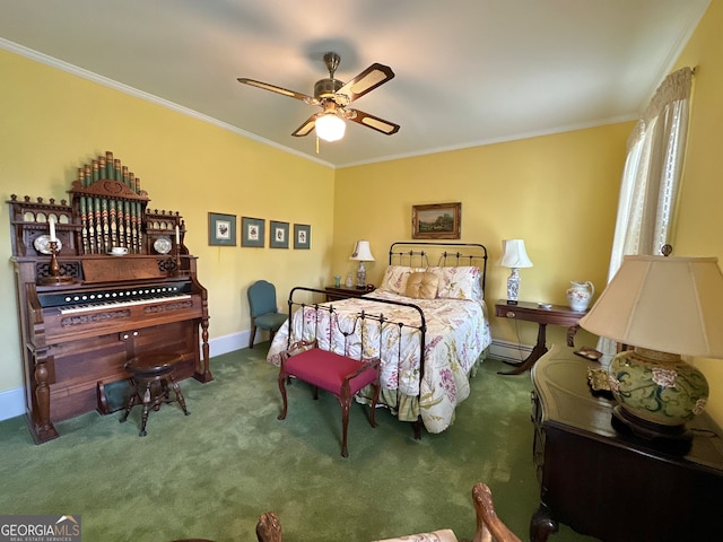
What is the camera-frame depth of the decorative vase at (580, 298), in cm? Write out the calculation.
Opposite edges: (580, 281), (580, 311)
Actual span across the view: about 30.7 cm
Span in pixels = 311 - 281 = 30 px
Focal length: about 300 px
Distance = focal length * actual span / span in pixels = 300 * 30.7 / 30 = 307.0 cm
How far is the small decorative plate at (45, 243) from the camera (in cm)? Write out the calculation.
Opposite edges: (32, 244), (62, 244)
Actual span across the view: about 22.1 cm
Span in pixels = 62 - 32 = 30 px
Distance = focal length * actual span / span in pixels = 300 * 22.1 / 30 = 221.0 cm
